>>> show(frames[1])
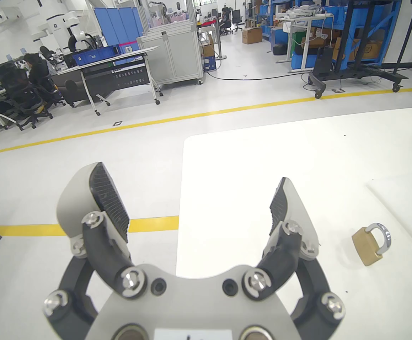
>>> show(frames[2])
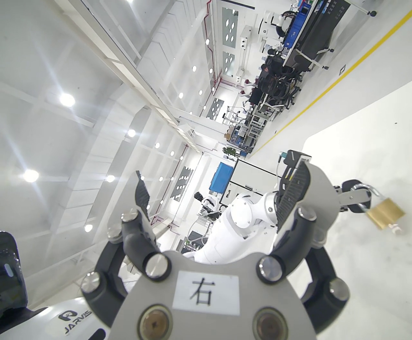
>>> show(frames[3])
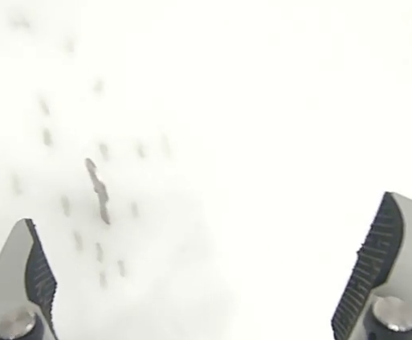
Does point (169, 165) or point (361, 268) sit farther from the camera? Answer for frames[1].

point (169, 165)

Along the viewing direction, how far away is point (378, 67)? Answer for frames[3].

27 cm

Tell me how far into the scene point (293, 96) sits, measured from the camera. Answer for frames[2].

432 cm

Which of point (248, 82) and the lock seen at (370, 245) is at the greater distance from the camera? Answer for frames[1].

point (248, 82)

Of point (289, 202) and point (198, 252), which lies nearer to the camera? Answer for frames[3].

point (198, 252)

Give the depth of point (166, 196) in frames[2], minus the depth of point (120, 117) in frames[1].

523 cm

